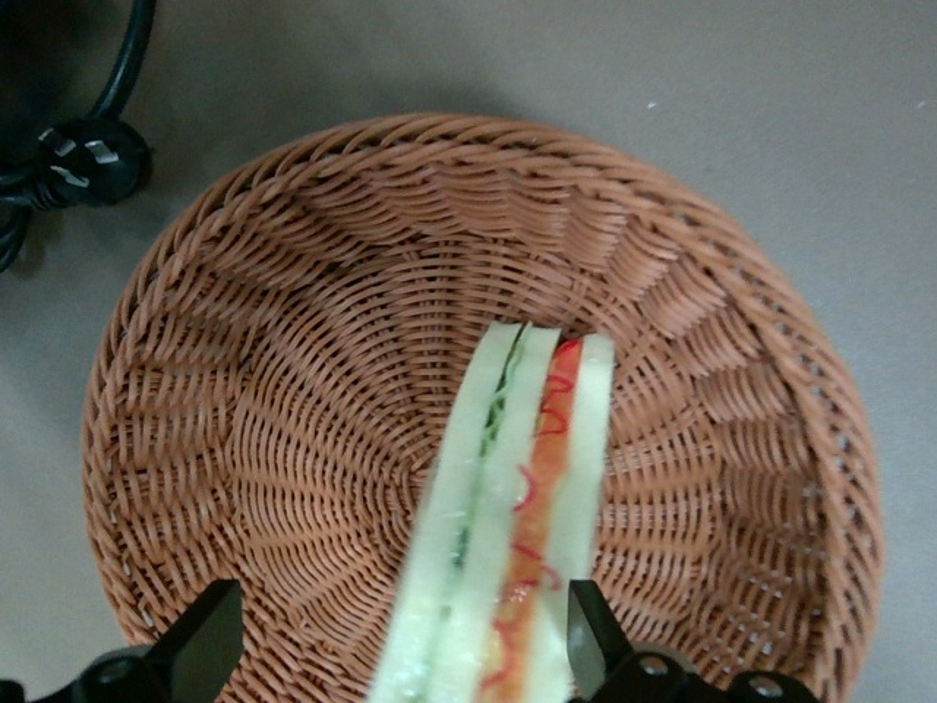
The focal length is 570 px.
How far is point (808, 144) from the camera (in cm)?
21.1
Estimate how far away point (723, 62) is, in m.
0.212
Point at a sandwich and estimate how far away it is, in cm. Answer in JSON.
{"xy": [507, 544], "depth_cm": 15.1}
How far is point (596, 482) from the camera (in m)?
0.167
